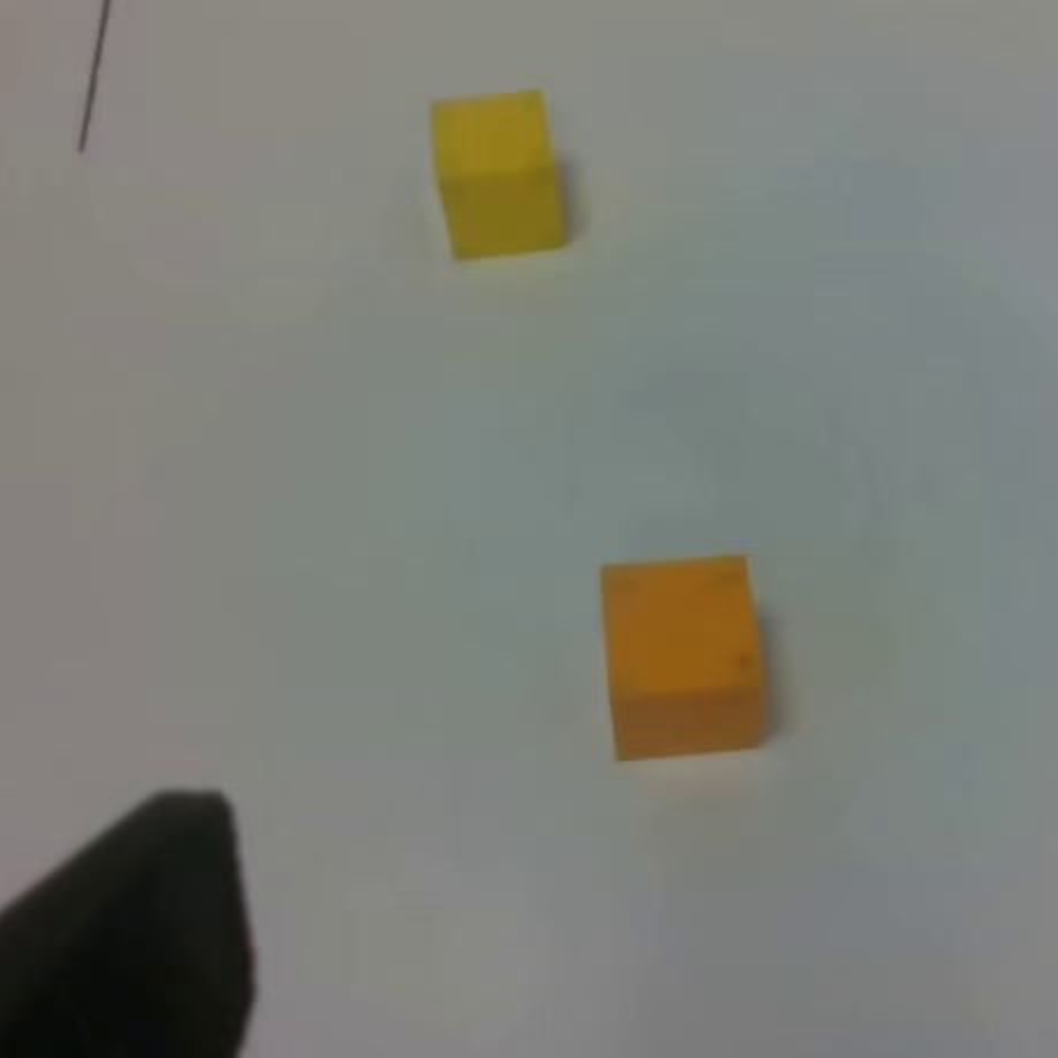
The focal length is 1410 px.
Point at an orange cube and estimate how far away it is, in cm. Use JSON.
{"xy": [683, 655], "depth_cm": 35.9}
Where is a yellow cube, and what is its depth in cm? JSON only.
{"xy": [497, 170], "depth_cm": 46.8}
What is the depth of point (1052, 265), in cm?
50.0
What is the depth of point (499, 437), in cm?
44.8
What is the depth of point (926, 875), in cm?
36.2
